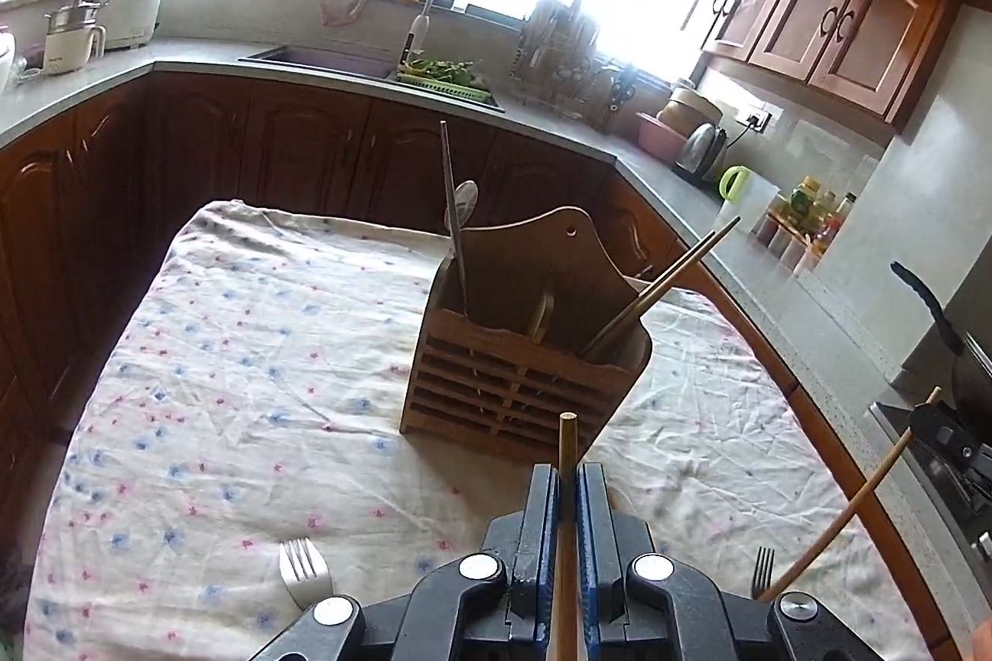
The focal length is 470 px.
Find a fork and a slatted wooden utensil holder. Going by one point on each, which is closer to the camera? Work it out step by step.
Fork: pixel (301, 564), depth ≈ 22.4 cm
Slatted wooden utensil holder: pixel (492, 388), depth ≈ 31.4 cm
Compare the depths: 22.4 < 31.4
Answer: fork
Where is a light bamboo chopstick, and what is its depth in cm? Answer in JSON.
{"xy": [883, 467], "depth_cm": 19.7}
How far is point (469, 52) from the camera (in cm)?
141.2
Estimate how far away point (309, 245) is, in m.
0.470
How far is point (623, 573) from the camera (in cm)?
7.7
